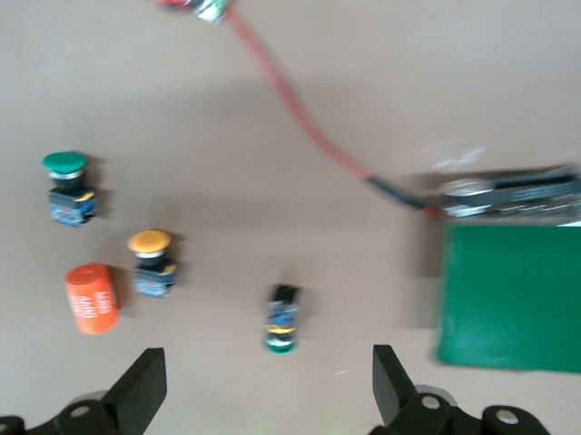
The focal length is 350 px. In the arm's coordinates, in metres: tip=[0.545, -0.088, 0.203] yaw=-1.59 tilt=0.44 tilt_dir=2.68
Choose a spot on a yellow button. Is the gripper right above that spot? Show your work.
Yellow button: pixel (152, 240)
Where the gripper would land: (323, 186)
Offset right in the image ≈ -0.189 m
Offset up in the image ≈ -0.066 m
Image right, in the arm's axes = (cos(yaw), sin(yaw)) = (cos(-1.59), sin(-1.59)) = (-0.019, -1.000)
Image up, in the arm's axes = (-sin(yaw), cos(yaw)) = (1.000, -0.019)
Move = offset right × image right + offset up × image up = -0.189 × (-0.019, -1.000) + (-0.066) × (1.000, -0.019) = (-0.062, 0.190) m
New position = tip + move = (0.545, -0.088) + (-0.062, 0.190) = (0.483, 0.102) m
Distance to move = √((-0.062)² + 0.190²) = 0.200 m
Lined up (within 0.02 m)? 0.200 ≥ 0.02, so no
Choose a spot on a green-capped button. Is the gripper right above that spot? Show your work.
Green-capped button: pixel (67, 162)
Where the gripper would land: (323, 186)
Offset right in the image ≈ -0.266 m
Offset up in the image ≈ 0.022 m
Image right, in the arm's axes = (cos(yaw), sin(yaw)) = (cos(-1.59), sin(-1.59)) = (-0.019, -1.000)
Image up, in the arm's axes = (-sin(yaw), cos(yaw)) = (1.000, -0.019)
Move = offset right × image right + offset up × image up = -0.266 × (-0.019, -1.000) + 0.022 × (1.000, -0.019) = (0.027, 0.266) m
New position = tip + move = (0.545, -0.088) + (0.027, 0.266) = (0.572, 0.178) m
Distance to move = √(0.027² + 0.266²) = 0.267 m
Lined up (within 0.02 m)? 0.267 ≥ 0.02, so no
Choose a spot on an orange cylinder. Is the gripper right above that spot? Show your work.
Orange cylinder: pixel (89, 283)
Where the gripper would land: (323, 186)
Offset right in the image ≈ -0.275 m
Offset up in the image ≈ -0.123 m
Image right, in the arm's axes = (cos(yaw), sin(yaw)) = (cos(-1.59), sin(-1.59)) = (-0.019, -1.000)
Image up, in the arm's axes = (-sin(yaw), cos(yaw)) = (1.000, -0.019)
Move = offset right × image right + offset up × image up = -0.275 × (-0.019, -1.000) + (-0.123) × (1.000, -0.019) = (-0.118, 0.277) m
New position = tip + move = (0.545, -0.088) + (-0.118, 0.277) = (0.427, 0.189) m
Distance to move = √((-0.118)² + 0.277²) = 0.301 m
Lined up (within 0.02 m)? 0.301 ≥ 0.02, so no
